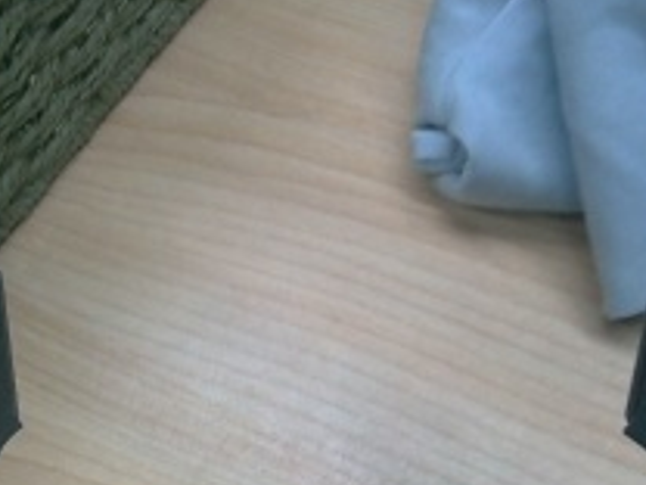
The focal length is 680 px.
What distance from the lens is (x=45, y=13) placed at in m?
0.162

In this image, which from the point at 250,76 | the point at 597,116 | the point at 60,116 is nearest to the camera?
the point at 597,116

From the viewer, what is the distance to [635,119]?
155 mm

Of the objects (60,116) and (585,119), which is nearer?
(585,119)

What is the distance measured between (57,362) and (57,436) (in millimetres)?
19

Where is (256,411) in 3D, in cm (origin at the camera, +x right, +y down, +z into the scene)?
(-1.6, 4.0, 15.8)

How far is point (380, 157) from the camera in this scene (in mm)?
198

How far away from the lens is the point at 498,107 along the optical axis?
0.172 m

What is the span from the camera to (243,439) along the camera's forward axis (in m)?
0.154

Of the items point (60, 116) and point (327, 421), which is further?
point (60, 116)

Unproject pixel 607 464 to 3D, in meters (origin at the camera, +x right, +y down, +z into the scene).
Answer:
(0.062, 0.049, 0.153)

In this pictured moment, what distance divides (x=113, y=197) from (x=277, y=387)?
74 millimetres

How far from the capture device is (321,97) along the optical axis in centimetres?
21.0

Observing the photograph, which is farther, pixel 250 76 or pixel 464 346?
pixel 250 76

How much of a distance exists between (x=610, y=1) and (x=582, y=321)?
0.074 m

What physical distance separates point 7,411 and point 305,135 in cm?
13.3

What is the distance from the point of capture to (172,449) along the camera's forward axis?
6.01 inches

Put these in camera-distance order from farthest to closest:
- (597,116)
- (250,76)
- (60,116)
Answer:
(250,76) → (60,116) → (597,116)

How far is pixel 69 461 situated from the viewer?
150 mm

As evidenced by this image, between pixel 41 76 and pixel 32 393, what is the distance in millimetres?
80

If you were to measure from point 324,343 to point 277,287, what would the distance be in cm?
2.0

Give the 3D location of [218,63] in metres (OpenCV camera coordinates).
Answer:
(-0.034, -0.058, 0.219)

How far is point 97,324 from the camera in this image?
0.169 meters
